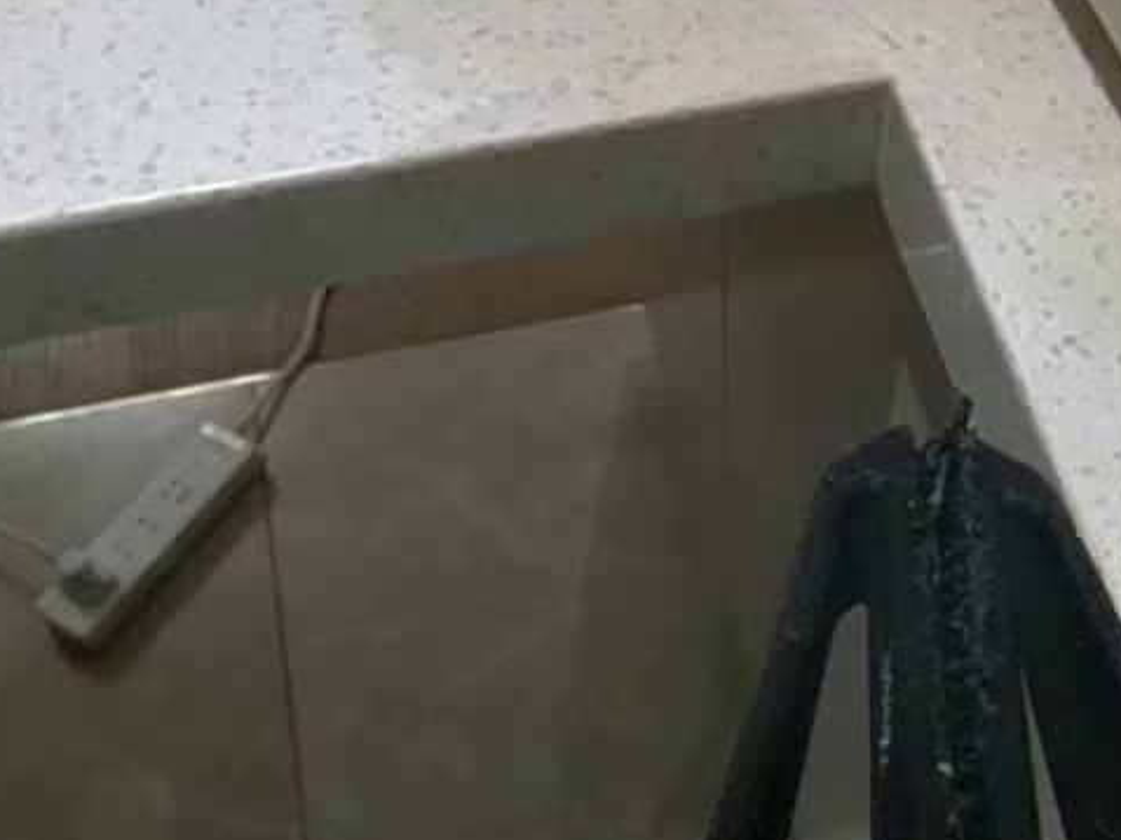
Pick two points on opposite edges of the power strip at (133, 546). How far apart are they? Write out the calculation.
Actual size ≈ 22.1 cm
Opposite edges: (54, 634), (236, 432)
Size in the image = √((236 - 54)² + (634 - 432)²) = 272 px
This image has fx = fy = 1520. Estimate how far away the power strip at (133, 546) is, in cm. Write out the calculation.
Depth = focal length × actual size / size in the image = 1520 × 22.1 / 272 = 123.5 cm
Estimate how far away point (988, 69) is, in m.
0.369
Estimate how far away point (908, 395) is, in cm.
41.0
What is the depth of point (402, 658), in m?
1.228
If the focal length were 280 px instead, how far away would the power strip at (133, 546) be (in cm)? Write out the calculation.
Depth = focal length × actual size / size in the image = 280 × 22.1 / 272 = 22.8 cm
